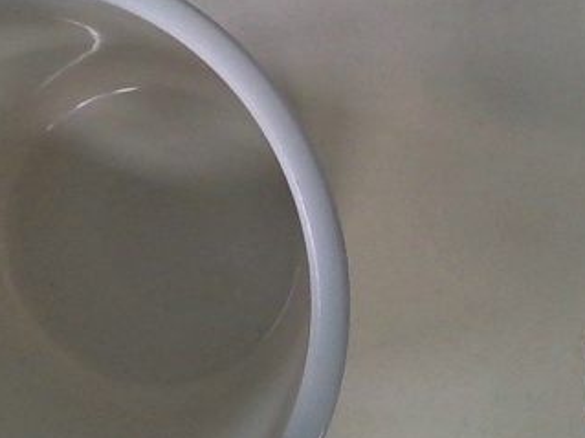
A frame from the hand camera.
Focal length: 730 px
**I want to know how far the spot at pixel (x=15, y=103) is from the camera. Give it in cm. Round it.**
It's about 16 centimeters away.

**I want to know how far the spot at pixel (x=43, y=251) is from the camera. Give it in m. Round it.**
Its depth is about 0.18 meters.

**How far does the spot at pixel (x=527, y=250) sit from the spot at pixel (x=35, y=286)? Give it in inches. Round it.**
Best guess: 5 inches.

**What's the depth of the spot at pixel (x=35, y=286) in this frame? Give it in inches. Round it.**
It's roughly 7 inches from the lens.

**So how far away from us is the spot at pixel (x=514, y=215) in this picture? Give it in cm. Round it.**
Its depth is about 18 centimeters.

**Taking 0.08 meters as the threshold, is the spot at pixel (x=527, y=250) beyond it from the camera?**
yes

